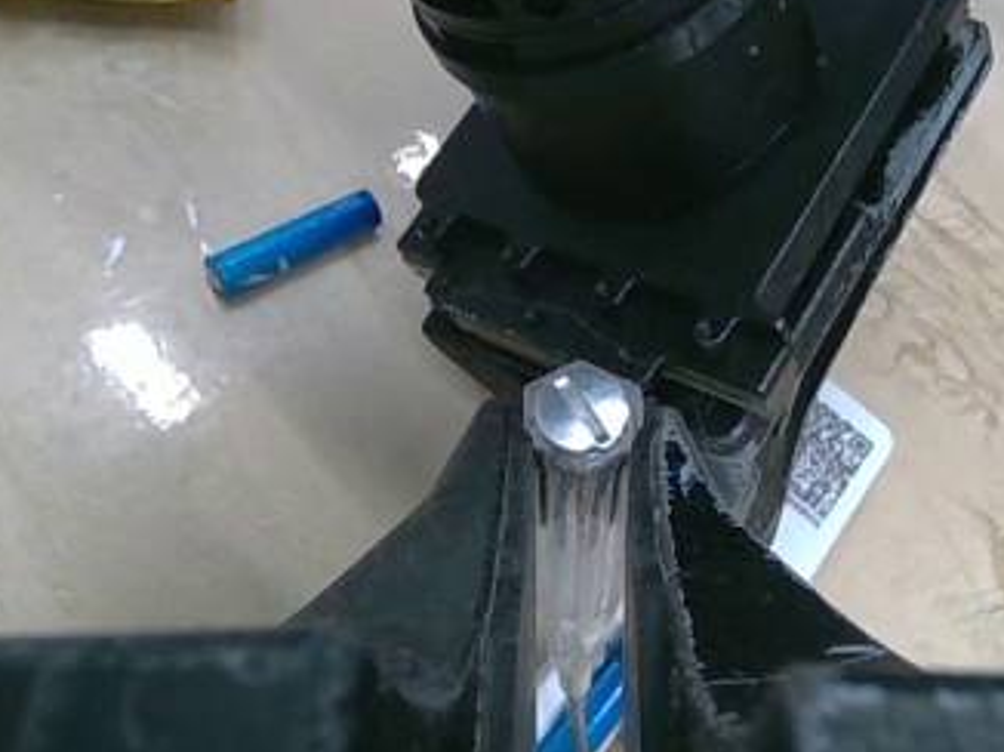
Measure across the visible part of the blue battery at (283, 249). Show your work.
Real size: about 4.3 cm
Edge pixels: (209, 282), (376, 210)
Size in pixels = sqrt((376 - 209)^2 + (282 - 210)^2) = 182 px
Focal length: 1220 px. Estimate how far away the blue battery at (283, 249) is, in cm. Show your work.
Distance from the camera = focal length * real size / size in pixels = 1220 * 4.3 / 182 = 28.8 cm
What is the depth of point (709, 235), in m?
0.192
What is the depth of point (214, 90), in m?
0.305
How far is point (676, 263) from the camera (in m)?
0.192
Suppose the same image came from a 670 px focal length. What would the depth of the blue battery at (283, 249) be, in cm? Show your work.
Distance from the camera = focal length * real size / size in pixels = 670 * 4.3 / 182 = 15.8 cm
